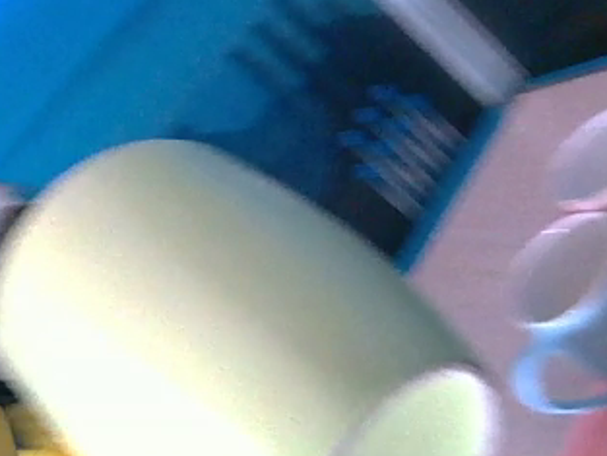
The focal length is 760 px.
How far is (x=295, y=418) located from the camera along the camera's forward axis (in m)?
0.140

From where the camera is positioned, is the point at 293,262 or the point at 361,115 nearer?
the point at 293,262

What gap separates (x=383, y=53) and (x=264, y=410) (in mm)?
814

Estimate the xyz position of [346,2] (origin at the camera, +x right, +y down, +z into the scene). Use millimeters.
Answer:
(51, -271, 895)

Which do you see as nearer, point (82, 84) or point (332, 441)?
point (332, 441)

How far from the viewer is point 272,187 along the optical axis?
18.8 cm

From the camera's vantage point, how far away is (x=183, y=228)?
172mm

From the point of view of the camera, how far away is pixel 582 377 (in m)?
0.528

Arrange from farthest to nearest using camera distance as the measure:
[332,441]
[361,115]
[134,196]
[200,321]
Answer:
[361,115] > [134,196] > [200,321] > [332,441]

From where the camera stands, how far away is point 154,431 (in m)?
0.156

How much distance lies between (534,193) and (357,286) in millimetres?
619

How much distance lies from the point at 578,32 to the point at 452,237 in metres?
0.275

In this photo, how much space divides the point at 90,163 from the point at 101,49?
626mm

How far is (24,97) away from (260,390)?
2.217 feet

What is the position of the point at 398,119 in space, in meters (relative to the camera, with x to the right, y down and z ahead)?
(0.116, -0.133, 0.917)

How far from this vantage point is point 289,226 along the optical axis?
171 millimetres

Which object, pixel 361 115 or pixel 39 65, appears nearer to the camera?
pixel 39 65

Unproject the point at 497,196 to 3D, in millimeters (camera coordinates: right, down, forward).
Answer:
(206, -33, 793)

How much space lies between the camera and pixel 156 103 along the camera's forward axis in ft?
2.621

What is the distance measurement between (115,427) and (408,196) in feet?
2.550

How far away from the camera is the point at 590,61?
2.777ft

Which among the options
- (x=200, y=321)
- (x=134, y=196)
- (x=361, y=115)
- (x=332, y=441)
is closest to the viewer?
(x=332, y=441)

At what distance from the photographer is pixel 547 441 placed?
518mm
